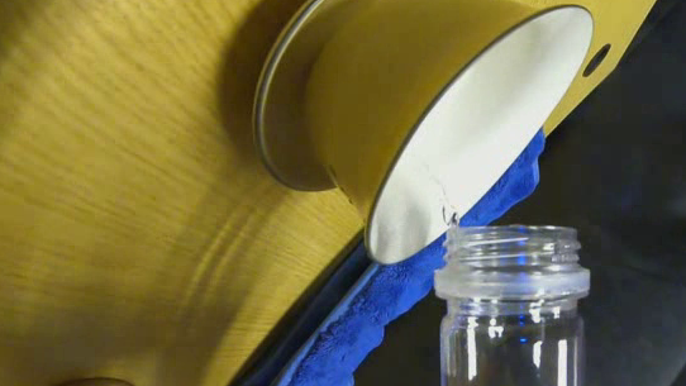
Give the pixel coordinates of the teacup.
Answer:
[430, 120]

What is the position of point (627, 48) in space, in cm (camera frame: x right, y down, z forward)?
(37.0, -25.6, 43.8)

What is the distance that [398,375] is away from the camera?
45.1 centimetres

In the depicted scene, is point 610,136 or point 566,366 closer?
point 566,366

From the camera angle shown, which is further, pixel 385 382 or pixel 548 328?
pixel 385 382

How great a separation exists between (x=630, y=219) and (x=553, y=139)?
0.160 m

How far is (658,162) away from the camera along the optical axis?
0.380 metres

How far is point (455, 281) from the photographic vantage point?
93mm

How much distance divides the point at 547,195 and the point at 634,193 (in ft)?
0.373

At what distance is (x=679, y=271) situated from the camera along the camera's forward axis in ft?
1.093

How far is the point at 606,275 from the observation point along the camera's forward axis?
38.8 centimetres

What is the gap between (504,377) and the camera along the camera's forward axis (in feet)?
0.280

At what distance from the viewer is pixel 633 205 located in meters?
0.388

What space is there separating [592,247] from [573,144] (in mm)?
158

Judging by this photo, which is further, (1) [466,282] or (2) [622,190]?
(2) [622,190]

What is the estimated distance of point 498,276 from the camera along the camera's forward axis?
0.289ft

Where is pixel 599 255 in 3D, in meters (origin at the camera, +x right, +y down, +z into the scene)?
(0.301, 0.081, 0.401)

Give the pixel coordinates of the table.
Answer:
(117, 158)

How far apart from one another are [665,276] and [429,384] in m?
0.327
